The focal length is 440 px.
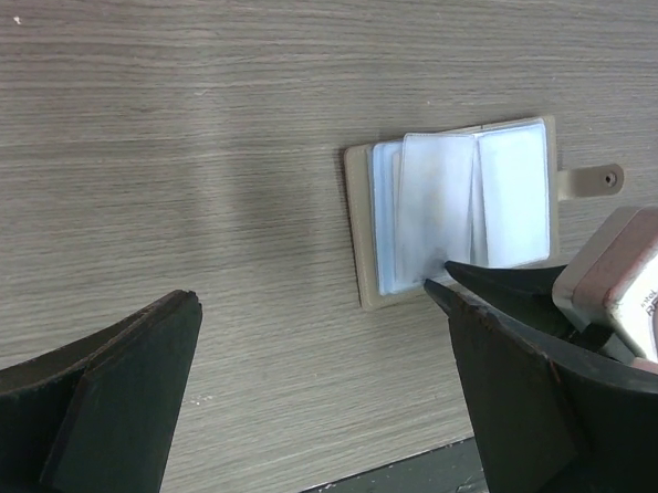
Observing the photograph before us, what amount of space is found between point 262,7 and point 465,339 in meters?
0.20

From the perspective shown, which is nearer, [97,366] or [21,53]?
[97,366]

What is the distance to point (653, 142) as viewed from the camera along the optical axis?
35.2cm

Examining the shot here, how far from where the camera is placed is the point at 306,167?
0.25m

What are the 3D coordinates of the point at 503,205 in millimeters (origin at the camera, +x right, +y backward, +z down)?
(120, -297, -28)

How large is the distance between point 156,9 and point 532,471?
0.24 meters

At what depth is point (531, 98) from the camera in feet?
0.99

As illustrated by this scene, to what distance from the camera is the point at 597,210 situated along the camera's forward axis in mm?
343

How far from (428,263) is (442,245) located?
1.5 cm

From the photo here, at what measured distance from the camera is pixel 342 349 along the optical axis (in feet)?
0.92

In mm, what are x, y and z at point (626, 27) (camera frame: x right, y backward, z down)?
(223, -321, -165)

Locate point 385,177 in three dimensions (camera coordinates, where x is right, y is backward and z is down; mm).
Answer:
(34, -264, -42)

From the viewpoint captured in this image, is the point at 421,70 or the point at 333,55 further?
the point at 421,70

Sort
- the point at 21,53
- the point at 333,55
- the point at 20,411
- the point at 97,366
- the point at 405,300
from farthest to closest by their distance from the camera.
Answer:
1. the point at 405,300
2. the point at 333,55
3. the point at 21,53
4. the point at 97,366
5. the point at 20,411

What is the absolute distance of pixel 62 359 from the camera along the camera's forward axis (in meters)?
0.09

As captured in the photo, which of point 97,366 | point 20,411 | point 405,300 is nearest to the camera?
point 20,411

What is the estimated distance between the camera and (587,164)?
33.0cm

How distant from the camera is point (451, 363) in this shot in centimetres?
31.5

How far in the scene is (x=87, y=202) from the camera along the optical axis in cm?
21.5

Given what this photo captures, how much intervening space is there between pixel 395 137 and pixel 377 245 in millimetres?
68

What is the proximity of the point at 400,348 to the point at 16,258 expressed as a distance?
0.749 ft

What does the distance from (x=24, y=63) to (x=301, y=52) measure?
133 mm

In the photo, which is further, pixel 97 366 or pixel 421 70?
pixel 421 70
